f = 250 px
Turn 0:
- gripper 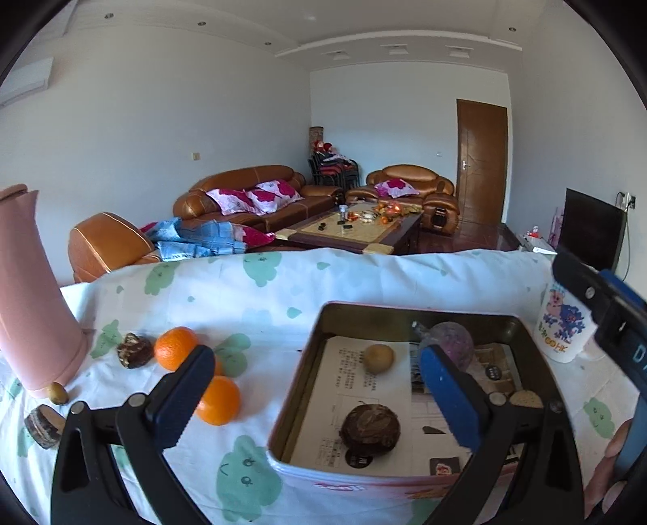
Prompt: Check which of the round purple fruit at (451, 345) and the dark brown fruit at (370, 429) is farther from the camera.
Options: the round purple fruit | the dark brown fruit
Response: the round purple fruit

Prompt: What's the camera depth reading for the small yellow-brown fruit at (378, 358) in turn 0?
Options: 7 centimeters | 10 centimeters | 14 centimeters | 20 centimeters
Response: 20 centimeters

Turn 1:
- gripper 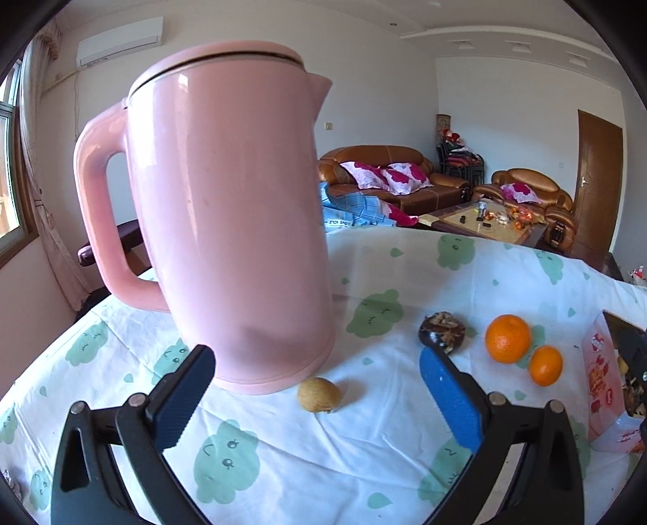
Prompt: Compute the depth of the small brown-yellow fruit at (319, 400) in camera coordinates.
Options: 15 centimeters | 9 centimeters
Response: 15 centimeters

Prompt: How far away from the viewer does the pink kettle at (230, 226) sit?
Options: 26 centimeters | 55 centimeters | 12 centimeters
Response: 12 centimeters

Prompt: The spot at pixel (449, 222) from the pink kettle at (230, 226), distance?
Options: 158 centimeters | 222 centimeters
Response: 158 centimeters

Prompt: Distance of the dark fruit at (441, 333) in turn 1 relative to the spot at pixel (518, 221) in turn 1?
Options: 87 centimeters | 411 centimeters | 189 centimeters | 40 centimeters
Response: 189 centimeters

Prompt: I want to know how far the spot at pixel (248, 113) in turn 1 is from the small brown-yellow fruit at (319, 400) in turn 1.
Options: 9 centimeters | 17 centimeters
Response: 17 centimeters

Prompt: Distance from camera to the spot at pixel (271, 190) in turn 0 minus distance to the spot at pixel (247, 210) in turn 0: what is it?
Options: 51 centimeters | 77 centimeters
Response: 51 centimeters

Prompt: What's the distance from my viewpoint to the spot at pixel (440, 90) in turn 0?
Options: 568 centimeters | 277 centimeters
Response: 277 centimeters

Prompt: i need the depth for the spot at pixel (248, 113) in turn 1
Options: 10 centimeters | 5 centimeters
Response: 10 centimeters

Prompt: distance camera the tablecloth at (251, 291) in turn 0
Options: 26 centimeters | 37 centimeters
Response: 26 centimeters

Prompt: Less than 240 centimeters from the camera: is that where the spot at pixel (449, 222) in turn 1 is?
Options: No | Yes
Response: Yes

